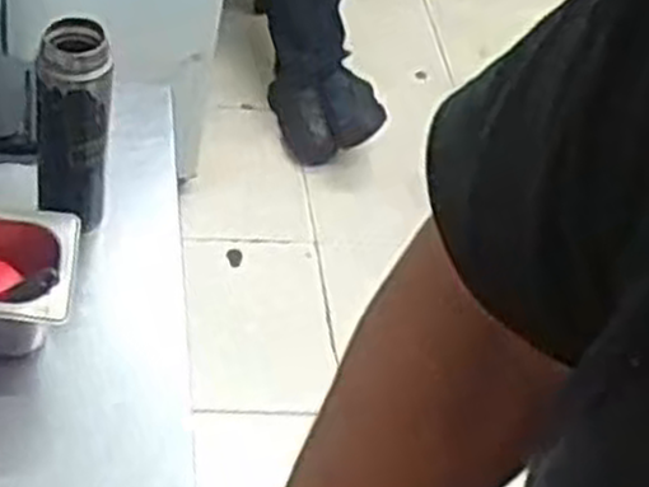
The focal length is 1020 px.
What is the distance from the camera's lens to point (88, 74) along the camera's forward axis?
80.1 centimetres

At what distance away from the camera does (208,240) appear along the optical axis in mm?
1975

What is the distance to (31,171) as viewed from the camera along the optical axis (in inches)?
38.68

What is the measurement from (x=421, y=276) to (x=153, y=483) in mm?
385

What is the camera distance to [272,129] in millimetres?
2161

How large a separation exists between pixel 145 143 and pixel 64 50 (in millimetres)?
265

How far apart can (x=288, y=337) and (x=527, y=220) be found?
1.59m

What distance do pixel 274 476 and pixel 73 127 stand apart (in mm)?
927

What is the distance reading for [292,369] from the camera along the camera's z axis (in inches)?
75.16

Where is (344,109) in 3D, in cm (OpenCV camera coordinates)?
(4.0, -28.7, 221.6)

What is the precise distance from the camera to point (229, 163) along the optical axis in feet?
6.72

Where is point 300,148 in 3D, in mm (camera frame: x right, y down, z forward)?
(-50, -199, 2139)

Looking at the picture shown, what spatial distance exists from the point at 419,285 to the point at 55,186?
1.590 ft

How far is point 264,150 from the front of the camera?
2.10 meters

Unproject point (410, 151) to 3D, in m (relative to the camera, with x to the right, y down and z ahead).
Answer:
(0.176, -0.193, 2.200)

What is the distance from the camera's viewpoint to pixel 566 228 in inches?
13.60

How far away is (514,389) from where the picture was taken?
18.10 inches
